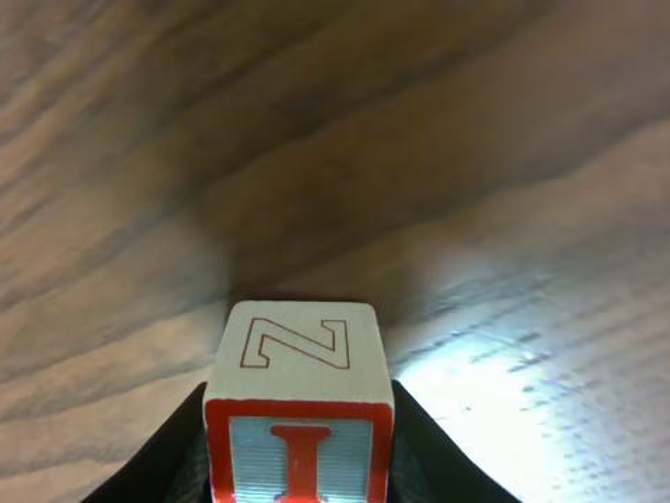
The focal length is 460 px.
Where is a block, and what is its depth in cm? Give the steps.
Location: (298, 397)
Edge pixels: (204, 402), (392, 402)
Size in the image = 392 - 204 = 188 px
Physical size ≈ 2.9 cm
Depth = focal length · physical size / size in the image = 460 · 2.9 / 188 = 7.1 cm
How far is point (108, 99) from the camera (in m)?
0.090
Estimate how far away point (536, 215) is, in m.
0.085
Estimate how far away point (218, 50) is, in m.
0.083
